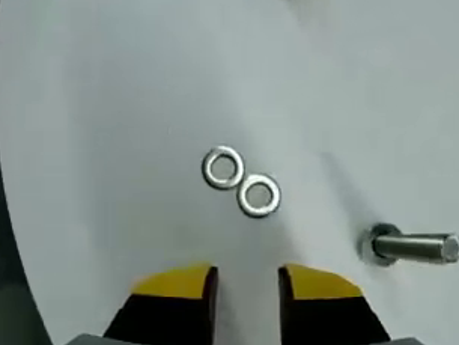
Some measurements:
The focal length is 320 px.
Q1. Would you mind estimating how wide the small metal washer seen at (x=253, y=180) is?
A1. 1.9 cm

